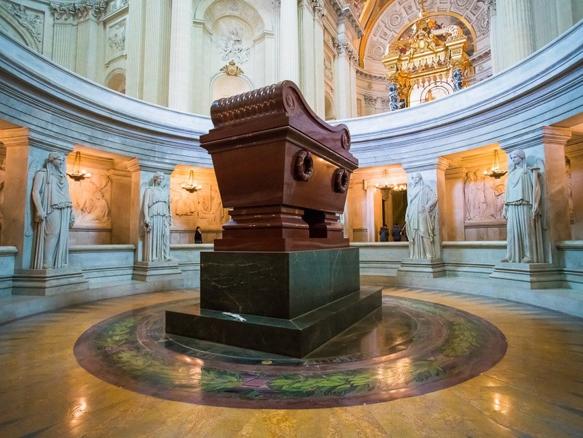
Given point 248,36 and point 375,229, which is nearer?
point 375,229

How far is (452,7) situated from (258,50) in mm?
12340

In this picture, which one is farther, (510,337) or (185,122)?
(185,122)

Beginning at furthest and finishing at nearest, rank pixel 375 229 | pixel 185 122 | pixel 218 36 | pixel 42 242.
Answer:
pixel 218 36 > pixel 375 229 > pixel 185 122 > pixel 42 242

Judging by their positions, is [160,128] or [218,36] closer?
[160,128]

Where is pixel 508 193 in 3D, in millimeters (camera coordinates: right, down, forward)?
(3880, -457, 5823)

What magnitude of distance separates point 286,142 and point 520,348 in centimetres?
269

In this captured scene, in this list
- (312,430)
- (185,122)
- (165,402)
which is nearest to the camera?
(312,430)

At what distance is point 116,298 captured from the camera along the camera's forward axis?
588cm

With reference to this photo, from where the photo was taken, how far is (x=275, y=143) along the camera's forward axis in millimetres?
2814

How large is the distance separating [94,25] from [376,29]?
15621mm

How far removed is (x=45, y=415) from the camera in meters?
1.80

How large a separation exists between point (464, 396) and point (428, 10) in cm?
2271

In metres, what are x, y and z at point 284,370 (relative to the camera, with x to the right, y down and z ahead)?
(-0.05, 1.02, 2.23)

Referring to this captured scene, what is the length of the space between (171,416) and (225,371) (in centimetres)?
54

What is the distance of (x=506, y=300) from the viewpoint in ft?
16.9

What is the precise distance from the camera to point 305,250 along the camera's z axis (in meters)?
2.97

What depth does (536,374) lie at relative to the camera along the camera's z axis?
2.26 metres

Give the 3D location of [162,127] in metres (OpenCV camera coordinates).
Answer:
(-3.04, -2.15, 7.86)

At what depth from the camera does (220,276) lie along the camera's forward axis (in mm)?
3011

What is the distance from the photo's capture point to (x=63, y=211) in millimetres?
5791

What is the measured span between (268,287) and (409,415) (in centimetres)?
139

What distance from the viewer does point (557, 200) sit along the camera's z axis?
552cm
